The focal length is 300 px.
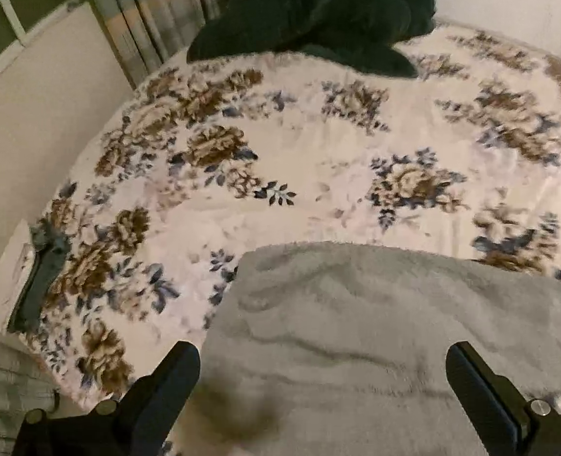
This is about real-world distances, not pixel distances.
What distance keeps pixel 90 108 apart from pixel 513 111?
1730mm

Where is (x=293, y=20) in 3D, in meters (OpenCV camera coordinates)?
(0.020, -0.815, 0.966)

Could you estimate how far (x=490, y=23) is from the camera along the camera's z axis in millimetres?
1023

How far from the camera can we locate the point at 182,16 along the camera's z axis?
130.2 centimetres

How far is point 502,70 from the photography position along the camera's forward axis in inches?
33.37

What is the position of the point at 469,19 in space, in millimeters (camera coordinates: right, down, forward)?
(944, -1172, 1075)

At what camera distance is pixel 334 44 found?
961 millimetres

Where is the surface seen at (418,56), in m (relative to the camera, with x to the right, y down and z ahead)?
(0.512, -0.694, 0.951)

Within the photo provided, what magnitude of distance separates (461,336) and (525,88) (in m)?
1.054

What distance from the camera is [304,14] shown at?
36.72 inches

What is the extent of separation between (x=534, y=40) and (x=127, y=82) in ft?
7.111

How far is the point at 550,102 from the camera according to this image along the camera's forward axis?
0.716m

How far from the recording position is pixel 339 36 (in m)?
0.937

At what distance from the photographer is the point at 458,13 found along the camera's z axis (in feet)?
3.556

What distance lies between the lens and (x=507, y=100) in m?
0.748
